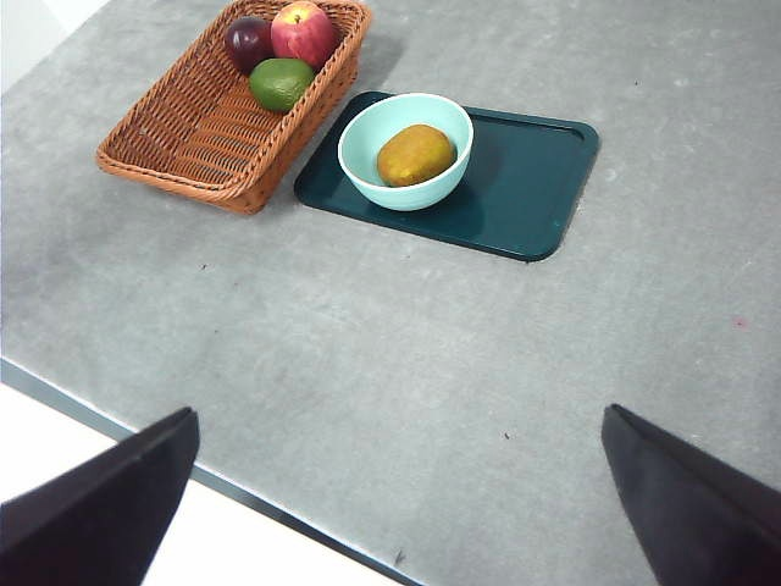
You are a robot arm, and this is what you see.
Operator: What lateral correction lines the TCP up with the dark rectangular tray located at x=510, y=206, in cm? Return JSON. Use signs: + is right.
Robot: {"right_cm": 9.9}
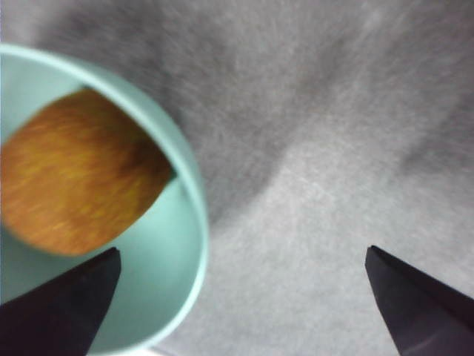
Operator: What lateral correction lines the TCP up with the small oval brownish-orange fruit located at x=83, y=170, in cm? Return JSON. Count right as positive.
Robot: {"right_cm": -5.5}
